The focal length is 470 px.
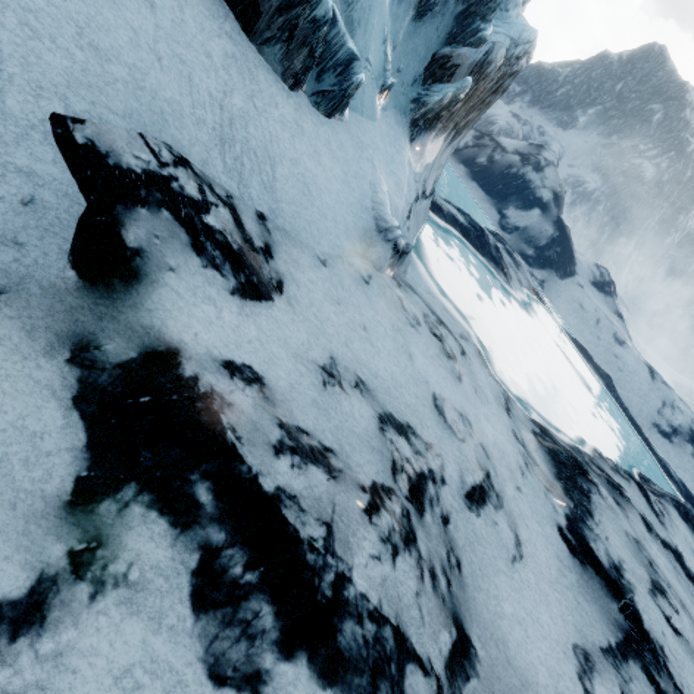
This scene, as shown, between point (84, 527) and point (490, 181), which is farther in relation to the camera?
point (490, 181)

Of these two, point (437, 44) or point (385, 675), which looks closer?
point (385, 675)

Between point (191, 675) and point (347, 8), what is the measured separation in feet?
34.7

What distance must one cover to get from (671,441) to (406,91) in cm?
3310

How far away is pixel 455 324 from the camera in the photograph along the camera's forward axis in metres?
12.3

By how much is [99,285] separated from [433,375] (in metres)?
5.83

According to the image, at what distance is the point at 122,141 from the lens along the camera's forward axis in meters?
4.04

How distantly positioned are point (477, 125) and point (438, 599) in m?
71.4

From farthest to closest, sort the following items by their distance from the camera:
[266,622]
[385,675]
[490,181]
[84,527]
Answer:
[490,181]
[385,675]
[266,622]
[84,527]

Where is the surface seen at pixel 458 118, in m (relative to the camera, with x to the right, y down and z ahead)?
(3.38, -7.13, 14.58)

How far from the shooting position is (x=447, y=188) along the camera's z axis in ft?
204

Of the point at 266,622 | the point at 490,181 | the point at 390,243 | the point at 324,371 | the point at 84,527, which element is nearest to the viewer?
the point at 84,527

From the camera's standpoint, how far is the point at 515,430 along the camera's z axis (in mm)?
10562

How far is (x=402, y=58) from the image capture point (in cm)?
1151

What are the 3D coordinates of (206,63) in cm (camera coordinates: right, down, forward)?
(-178, -358, 560)

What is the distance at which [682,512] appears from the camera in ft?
67.2

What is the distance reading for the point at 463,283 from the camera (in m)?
18.1

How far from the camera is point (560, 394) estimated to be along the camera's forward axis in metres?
20.3

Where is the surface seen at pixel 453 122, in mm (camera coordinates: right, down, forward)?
(3234, -6969, 14529)

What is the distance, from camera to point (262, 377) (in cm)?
426

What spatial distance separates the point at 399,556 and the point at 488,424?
5.42 meters

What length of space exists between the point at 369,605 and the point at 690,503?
32.1 m
